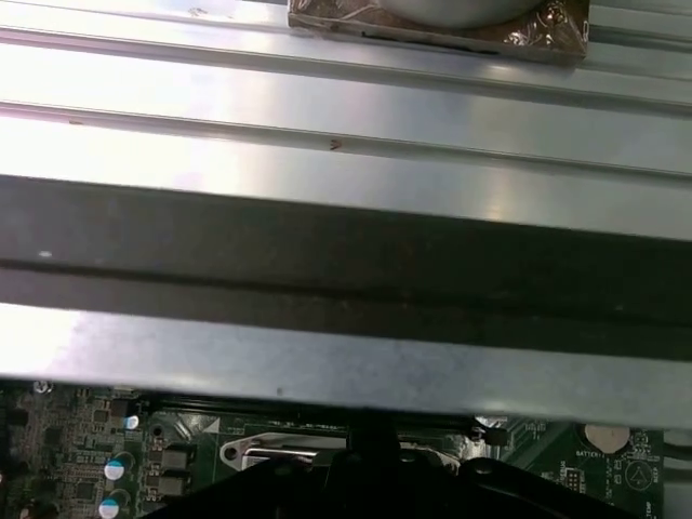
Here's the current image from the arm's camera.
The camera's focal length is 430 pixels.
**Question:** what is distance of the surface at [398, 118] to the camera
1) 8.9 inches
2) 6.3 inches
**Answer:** 1) 8.9 inches

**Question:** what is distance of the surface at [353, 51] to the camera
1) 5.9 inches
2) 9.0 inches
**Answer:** 2) 9.0 inches

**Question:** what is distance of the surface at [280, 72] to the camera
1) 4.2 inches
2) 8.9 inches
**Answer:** 2) 8.9 inches

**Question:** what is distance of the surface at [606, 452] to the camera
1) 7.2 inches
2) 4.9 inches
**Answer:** 1) 7.2 inches

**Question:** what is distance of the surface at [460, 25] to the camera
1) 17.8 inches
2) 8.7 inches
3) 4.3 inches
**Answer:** 2) 8.7 inches

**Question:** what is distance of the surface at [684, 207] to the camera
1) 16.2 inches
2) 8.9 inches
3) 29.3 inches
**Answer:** 2) 8.9 inches

